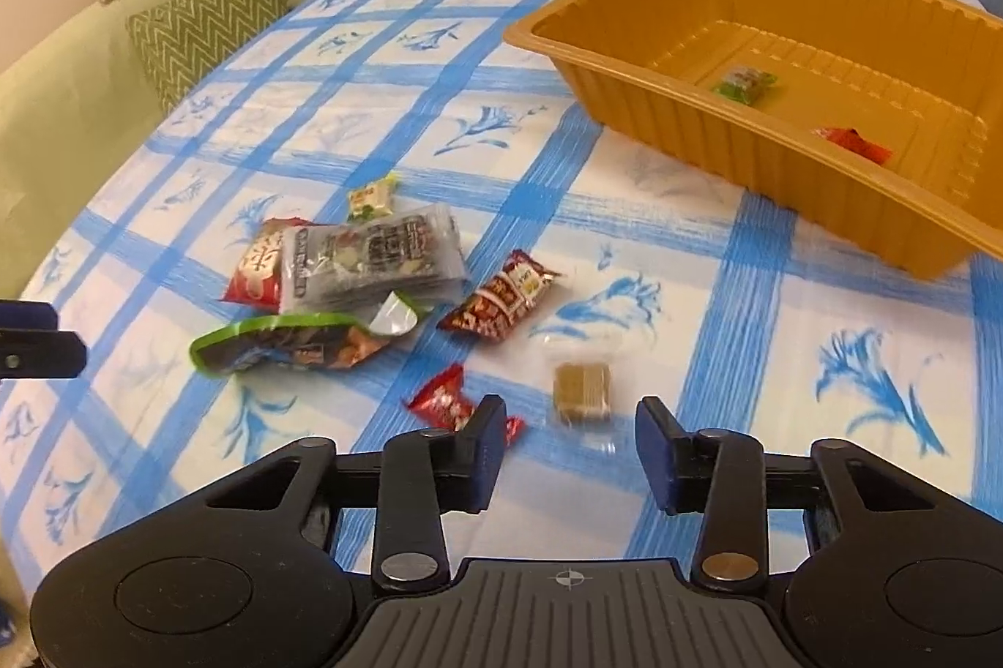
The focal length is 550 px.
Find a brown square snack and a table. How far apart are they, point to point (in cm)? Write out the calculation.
Brown square snack: pixel (583, 392), depth ~ 19.7 cm
Table: pixel (827, 299), depth ~ 21.8 cm
Offset across the image ~ 11.0 cm
Depth offset = 21.8 - 19.7 = 2.1 cm
Total distance = sqrt(offset across the image**2 + depth offset**2) = sqrt(11.0**2 + 2.1**2) = 11.2 cm
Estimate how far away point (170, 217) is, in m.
0.338
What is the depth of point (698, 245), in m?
0.248
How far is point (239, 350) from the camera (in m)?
0.210
